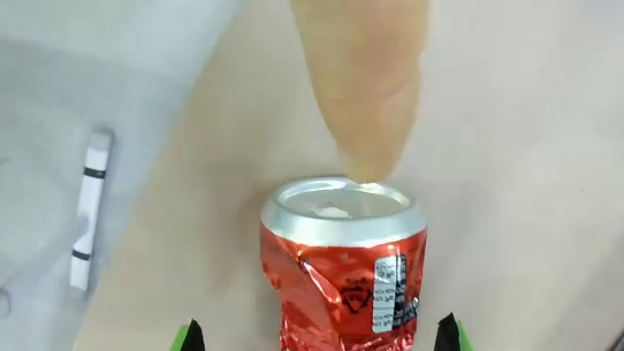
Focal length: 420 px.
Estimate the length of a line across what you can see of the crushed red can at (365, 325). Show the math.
Actual size: about 4.5 cm
Opposite edges: (280, 325), (416, 325)
Size in the image = 416 - 280 = 136 px
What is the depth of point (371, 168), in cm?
15.2
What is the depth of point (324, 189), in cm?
14.2
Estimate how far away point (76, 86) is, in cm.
93.7
